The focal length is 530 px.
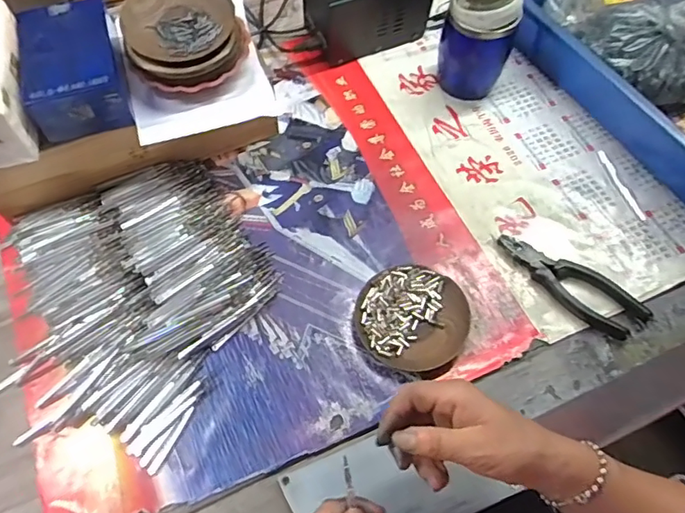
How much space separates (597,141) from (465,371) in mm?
360

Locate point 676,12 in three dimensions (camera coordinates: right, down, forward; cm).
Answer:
(40.0, -29.3, 65.3)

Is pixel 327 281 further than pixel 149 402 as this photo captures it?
Yes

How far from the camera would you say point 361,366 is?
0.544 m

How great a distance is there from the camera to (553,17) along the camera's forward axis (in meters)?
0.703

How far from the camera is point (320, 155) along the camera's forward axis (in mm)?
672

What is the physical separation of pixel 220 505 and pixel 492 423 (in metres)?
0.259

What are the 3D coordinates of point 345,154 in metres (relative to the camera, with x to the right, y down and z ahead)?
(0.003, -0.127, 0.671)

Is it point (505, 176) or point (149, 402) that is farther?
point (505, 176)

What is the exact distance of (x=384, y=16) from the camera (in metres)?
0.708

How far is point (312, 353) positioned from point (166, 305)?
15.7 centimetres

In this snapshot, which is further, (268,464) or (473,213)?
(473,213)

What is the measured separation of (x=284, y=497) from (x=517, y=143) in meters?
0.495

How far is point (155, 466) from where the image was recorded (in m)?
0.494

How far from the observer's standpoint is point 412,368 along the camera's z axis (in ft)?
1.755

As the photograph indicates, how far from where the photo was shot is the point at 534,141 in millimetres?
684

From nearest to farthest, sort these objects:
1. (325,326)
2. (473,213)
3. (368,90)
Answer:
(325,326) → (473,213) → (368,90)

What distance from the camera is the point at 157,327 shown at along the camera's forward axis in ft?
1.761

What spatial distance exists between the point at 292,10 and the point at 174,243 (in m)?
0.426

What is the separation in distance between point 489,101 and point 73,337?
57.6 centimetres

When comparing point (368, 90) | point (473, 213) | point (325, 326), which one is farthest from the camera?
point (368, 90)

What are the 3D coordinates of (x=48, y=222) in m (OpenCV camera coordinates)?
(-0.328, -0.037, 0.587)

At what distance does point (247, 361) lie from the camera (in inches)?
21.50
